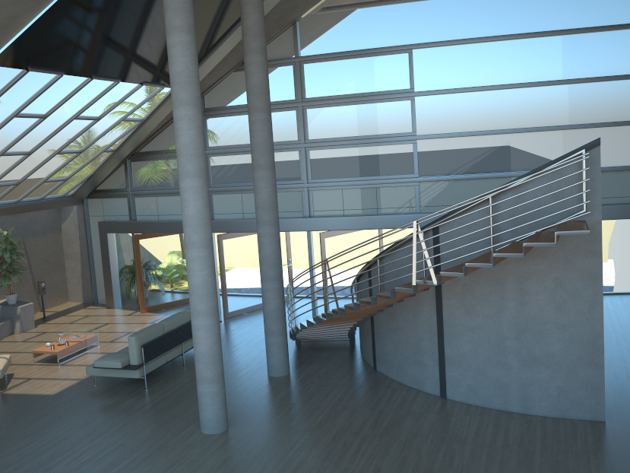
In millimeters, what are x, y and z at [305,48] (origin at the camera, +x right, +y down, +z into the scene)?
(-197, -4070, 14525)

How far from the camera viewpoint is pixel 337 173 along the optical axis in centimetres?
1468

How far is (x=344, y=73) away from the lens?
14.3m

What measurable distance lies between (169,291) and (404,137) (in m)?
7.31

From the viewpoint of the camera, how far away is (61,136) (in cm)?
1333

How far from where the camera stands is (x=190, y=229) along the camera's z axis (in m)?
8.83

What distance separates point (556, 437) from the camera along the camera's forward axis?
8.36 m

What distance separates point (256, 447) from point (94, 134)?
8316 mm

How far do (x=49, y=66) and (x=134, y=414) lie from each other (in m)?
5.52

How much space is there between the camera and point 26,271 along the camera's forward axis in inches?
683

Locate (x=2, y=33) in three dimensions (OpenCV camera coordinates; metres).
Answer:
(-4.22, -2.75, 9.08)

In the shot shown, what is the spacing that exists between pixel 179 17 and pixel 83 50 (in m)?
2.90

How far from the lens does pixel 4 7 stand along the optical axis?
338 inches

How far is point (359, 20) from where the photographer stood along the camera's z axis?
14105 mm

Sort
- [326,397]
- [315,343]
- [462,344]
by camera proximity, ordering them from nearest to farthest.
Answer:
[462,344] < [326,397] < [315,343]

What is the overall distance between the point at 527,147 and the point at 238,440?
8.45 meters

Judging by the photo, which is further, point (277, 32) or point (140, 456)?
point (277, 32)

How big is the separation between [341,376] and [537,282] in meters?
3.82

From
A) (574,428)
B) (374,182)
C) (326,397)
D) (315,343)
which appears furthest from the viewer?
(374,182)

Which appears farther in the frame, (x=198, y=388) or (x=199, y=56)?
(x=199, y=56)

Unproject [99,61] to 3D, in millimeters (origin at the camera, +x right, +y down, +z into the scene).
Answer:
(-3610, -2931, 11240)

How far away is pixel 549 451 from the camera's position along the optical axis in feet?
26.3

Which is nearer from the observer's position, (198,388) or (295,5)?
(198,388)
